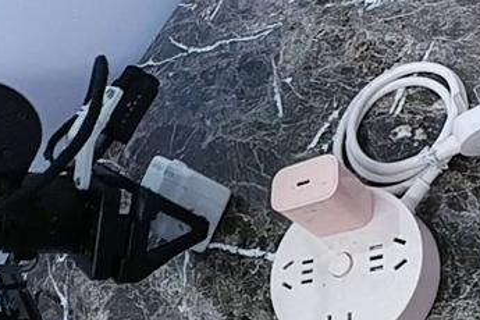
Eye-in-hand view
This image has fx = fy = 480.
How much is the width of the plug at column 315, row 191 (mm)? It's about 51 millimetres across.
